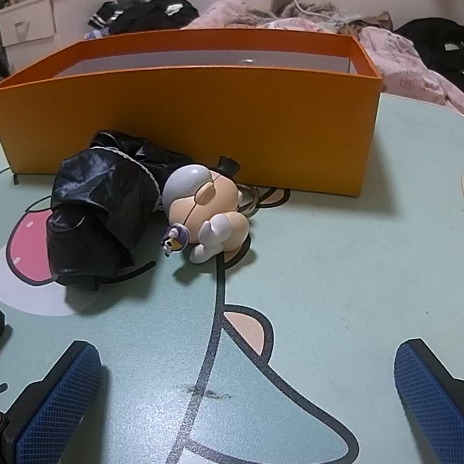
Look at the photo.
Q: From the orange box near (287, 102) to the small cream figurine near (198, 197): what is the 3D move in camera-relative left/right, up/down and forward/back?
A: 4.3 centimetres to the left, 5.0 centimetres down, 0.7 centimetres back
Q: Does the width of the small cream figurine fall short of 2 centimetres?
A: nope
